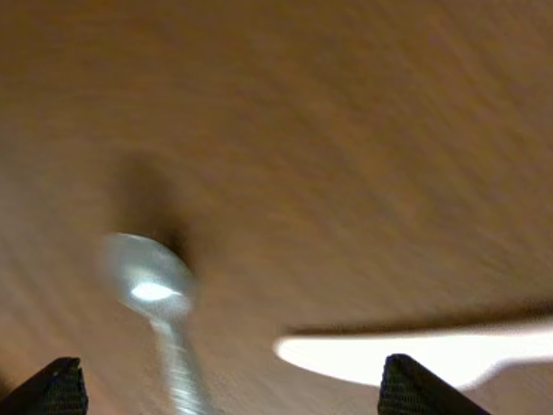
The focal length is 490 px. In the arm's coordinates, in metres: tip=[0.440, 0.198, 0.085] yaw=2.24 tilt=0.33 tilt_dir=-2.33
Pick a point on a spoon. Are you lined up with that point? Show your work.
Spoon: pixel (153, 277)
Where the gripper would land: (248, 264)
Gap right in the image ≈ -0.035 m
Gap up in the image ≈ -0.003 m
Image right, in the arm's axes = (cos(yaw), sin(yaw)) = (cos(2.24), sin(2.24)) = (-0.620, 0.784)
Image up, in the arm's axes = (-sin(yaw), cos(yaw)) = (-0.784, -0.620)
Move = gap right × image right + gap up × image up = -0.035 × (-0.620, 0.784) + (-0.003) × (-0.784, -0.620) = (0.024, -0.026) m
New position = tip + move = (0.440, 0.198) + (0.024, -0.026) = (0.464, 0.172) m
Distance to move = √(0.024² + (-0.026)²) = 0.035 m
Lined up (within 0.02 m)? 0.035 ≥ 0.02, so no
